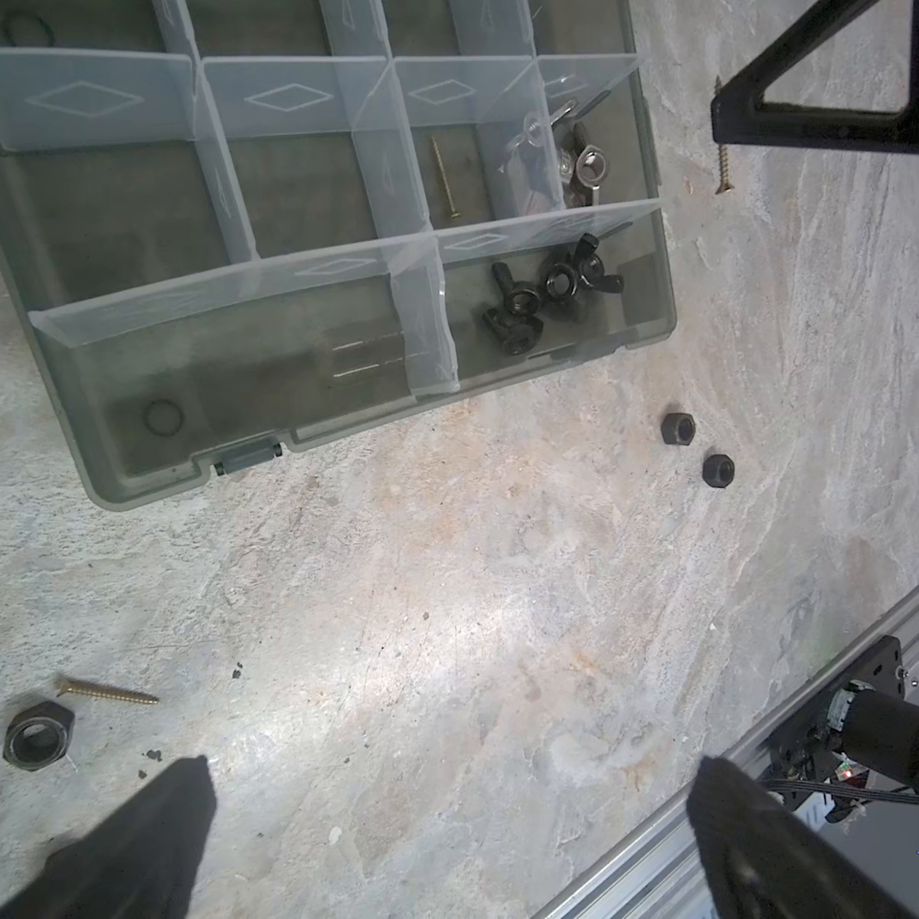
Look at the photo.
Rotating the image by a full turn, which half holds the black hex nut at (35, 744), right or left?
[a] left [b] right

a

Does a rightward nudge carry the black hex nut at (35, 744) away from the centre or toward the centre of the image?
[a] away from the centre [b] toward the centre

b

